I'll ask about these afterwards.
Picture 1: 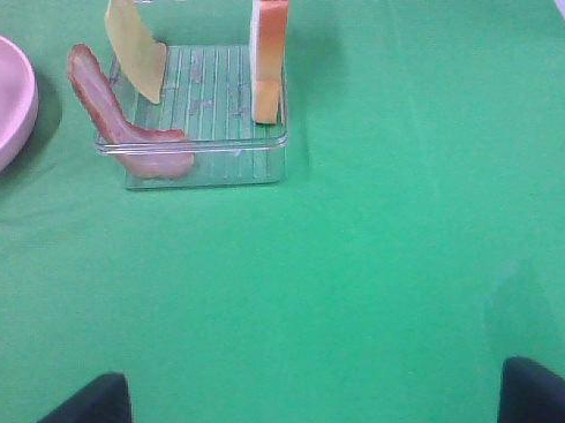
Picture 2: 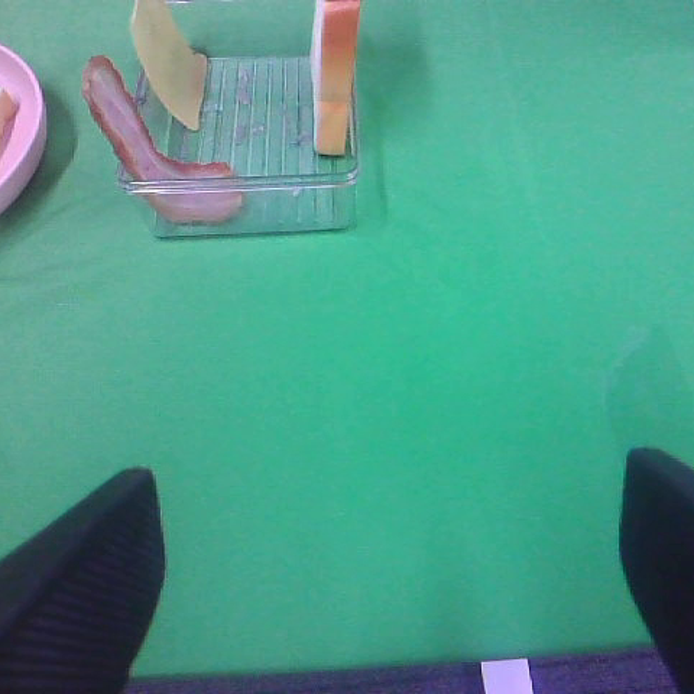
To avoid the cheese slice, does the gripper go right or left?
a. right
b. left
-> a.
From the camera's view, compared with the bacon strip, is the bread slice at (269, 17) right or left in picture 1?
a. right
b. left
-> a.
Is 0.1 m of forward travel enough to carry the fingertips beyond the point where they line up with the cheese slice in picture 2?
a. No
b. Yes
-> a.
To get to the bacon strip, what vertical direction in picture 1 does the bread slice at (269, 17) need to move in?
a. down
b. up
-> a.
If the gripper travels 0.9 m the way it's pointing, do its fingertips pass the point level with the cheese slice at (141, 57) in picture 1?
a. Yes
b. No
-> a.
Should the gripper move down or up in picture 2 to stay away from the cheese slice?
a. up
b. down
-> b.
